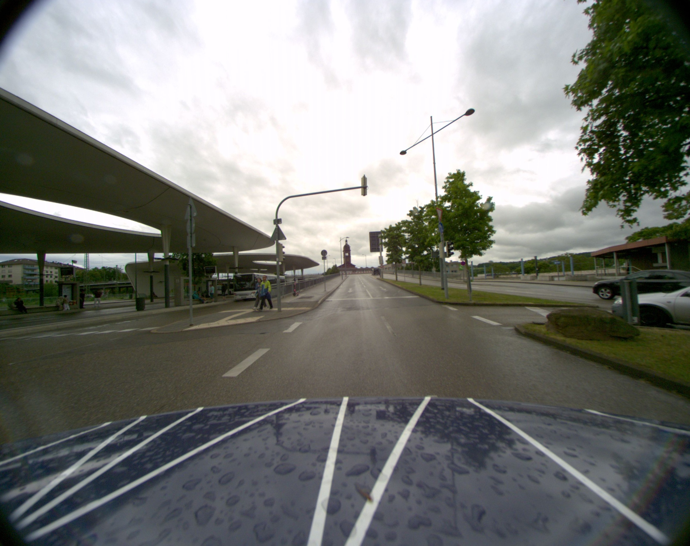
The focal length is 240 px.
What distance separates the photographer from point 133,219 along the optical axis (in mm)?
18011

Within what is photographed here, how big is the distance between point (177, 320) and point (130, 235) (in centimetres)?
1927

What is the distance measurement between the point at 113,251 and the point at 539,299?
42729 mm

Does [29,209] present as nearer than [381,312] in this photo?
No

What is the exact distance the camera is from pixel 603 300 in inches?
551

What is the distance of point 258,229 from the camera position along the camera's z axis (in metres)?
26.1

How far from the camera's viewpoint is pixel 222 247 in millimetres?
30741

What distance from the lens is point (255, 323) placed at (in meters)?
8.91

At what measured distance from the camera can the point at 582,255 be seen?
73.2m

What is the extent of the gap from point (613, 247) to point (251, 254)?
4790 cm

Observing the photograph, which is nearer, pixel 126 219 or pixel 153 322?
pixel 153 322

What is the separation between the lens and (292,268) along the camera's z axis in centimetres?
7548

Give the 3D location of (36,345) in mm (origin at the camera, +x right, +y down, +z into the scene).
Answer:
(-9658, 2164, 7554)

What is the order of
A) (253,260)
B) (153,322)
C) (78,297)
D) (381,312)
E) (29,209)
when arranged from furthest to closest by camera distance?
(253,260) → (78,297) → (29,209) → (153,322) → (381,312)

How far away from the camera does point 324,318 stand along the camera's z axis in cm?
968

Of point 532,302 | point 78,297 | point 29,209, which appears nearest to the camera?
point 532,302

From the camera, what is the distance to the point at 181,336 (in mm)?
7439

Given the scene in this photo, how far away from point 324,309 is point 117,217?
60.3ft

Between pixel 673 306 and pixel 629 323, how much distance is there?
196 centimetres

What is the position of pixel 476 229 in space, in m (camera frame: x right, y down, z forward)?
(7.71, -2.75, 14.36)

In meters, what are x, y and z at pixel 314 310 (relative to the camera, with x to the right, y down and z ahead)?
(-1.56, 1.71, 11.95)

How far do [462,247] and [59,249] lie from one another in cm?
4063

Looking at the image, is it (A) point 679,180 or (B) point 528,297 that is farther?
(B) point 528,297
